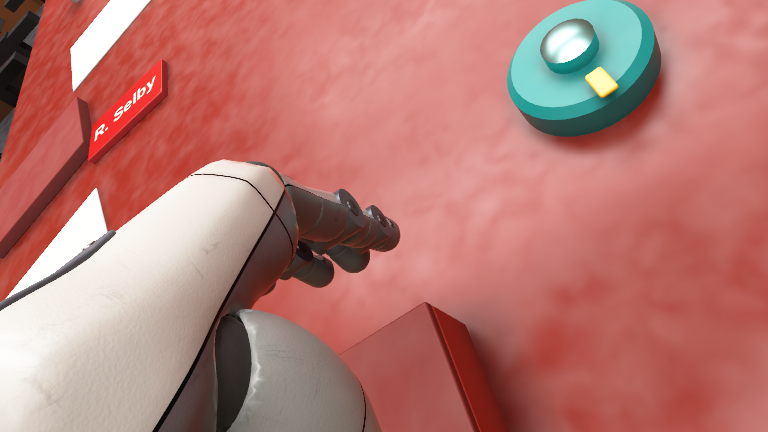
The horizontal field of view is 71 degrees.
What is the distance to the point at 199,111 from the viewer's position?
0.725m

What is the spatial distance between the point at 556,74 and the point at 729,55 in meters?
0.102

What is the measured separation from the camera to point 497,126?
41.6 centimetres

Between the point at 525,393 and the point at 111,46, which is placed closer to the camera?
the point at 525,393

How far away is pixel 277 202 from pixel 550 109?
10.85 inches

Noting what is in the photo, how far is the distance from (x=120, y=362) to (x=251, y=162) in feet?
0.252

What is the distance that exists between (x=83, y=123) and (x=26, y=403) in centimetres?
100.1

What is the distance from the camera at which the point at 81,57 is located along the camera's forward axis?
1152 mm

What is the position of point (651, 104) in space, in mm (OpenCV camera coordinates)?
(173, -72, 349)

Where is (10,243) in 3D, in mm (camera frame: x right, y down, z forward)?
(-633, 47, 916)

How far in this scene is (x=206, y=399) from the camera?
0.273 ft

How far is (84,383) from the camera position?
2.77 inches

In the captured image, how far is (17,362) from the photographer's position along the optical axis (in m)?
0.069

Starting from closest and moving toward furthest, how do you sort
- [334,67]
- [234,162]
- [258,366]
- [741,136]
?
1. [258,366]
2. [234,162]
3. [741,136]
4. [334,67]

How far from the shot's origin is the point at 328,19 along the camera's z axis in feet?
2.068

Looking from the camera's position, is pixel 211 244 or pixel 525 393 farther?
pixel 525 393

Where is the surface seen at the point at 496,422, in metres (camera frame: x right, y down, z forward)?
(0.063, 0.116, 0.304)

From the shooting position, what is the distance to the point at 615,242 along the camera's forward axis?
1.067ft

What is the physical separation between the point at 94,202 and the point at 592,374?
737 millimetres

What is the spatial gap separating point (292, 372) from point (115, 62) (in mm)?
1090

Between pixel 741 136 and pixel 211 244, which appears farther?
pixel 741 136

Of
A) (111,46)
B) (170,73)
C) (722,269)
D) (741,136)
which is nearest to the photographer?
(722,269)

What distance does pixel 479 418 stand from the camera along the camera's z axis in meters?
0.287
